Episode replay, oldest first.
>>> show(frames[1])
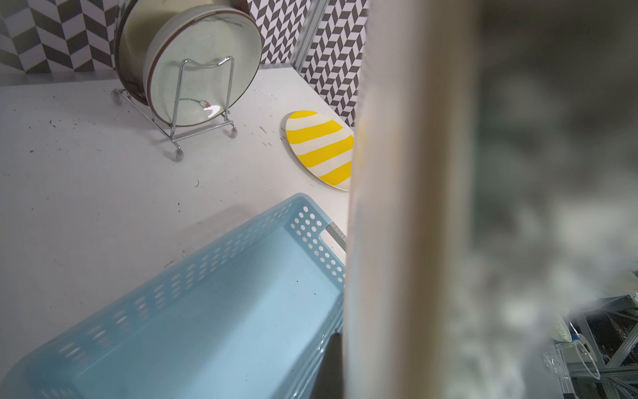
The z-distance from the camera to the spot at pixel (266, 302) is 32cm.
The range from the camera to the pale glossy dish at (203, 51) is 27cm.
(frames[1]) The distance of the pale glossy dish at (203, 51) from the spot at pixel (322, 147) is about 34cm.
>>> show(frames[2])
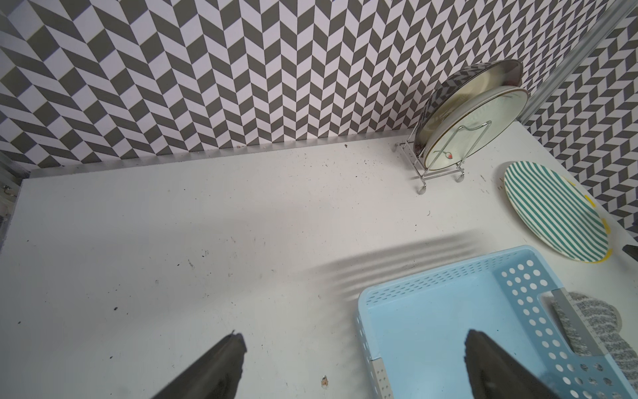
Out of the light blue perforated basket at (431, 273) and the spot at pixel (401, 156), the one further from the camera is the spot at pixel (401, 156).
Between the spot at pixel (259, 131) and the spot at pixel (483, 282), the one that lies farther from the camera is the spot at pixel (259, 131).
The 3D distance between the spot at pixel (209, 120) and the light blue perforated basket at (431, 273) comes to 41cm.
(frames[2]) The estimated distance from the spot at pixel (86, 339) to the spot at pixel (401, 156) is 58cm.
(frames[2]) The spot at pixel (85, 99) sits 30cm from the camera.
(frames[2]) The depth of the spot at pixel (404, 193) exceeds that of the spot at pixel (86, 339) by 21cm.
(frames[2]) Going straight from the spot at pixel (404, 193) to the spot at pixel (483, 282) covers 20cm.
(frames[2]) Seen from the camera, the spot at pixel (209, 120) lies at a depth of 38cm.
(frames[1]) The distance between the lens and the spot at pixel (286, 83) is 67cm.
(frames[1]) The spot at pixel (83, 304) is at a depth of 23cm.
